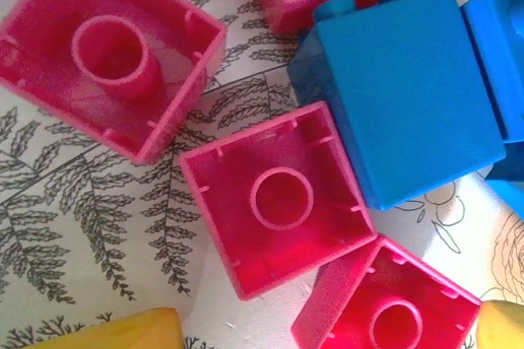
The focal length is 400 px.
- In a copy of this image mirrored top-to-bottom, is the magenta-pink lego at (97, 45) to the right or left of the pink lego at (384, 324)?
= left
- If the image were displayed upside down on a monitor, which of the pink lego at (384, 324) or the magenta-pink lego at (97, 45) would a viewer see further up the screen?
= the pink lego
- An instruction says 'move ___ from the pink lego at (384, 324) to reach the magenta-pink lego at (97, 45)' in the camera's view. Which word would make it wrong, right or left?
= right
